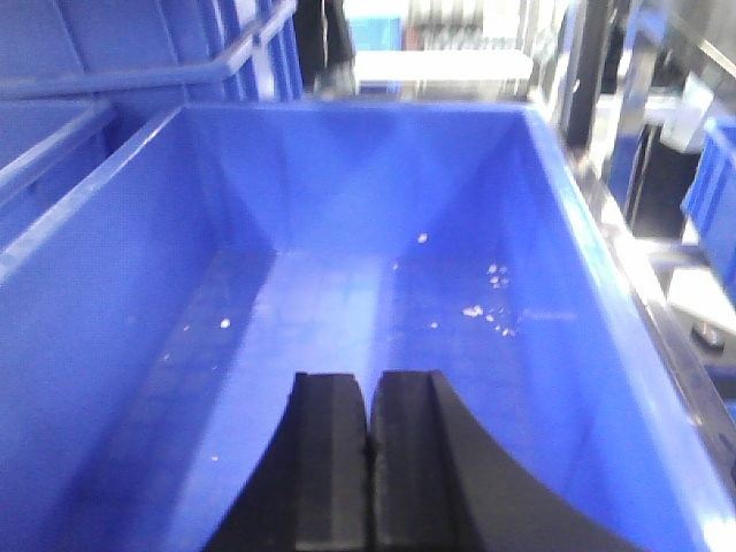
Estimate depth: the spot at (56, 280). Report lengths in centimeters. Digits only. 35.4
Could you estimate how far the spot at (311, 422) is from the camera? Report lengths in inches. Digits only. 3.7
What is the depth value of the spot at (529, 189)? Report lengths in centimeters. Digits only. 46.3
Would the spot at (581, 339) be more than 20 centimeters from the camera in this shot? yes
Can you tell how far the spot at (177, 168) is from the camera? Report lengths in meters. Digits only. 0.526
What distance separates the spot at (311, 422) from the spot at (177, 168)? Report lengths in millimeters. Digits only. 474
